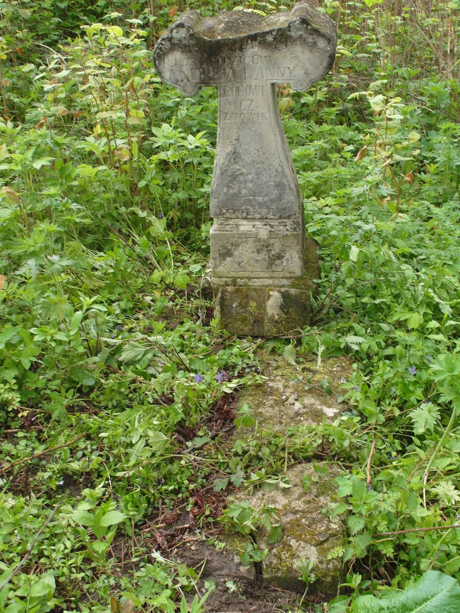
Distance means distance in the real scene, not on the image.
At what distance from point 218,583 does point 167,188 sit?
3.00 m

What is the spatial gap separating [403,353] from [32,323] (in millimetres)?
1923

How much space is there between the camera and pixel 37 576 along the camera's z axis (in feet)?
7.29

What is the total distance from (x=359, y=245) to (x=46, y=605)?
2.47 metres

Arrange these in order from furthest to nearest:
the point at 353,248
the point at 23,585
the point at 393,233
the point at 393,233
the point at 353,248
the point at 23,585

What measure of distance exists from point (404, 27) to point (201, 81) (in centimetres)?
385

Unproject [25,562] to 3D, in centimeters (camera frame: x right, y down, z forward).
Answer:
(-77, 97, 226)

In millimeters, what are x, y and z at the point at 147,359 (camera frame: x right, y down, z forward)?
(-422, 272, 3041)

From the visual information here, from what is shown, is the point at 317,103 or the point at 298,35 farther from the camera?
the point at 317,103

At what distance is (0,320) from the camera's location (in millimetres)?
3264

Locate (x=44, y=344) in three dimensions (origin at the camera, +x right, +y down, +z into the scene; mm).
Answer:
(-955, 195, 3082)

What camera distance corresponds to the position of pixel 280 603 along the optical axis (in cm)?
222

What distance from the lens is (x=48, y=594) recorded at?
2113 mm

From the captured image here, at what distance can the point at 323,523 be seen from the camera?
7.77ft

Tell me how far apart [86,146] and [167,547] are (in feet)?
8.69

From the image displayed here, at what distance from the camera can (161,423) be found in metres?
2.74

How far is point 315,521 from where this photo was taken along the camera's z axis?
7.81ft

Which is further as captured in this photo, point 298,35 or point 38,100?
point 38,100

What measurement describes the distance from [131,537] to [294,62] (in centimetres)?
236

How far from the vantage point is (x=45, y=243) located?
3523 mm

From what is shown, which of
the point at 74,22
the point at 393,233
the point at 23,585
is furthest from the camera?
the point at 74,22

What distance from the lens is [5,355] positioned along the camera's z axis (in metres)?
2.92

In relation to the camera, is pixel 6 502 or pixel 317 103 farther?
pixel 317 103
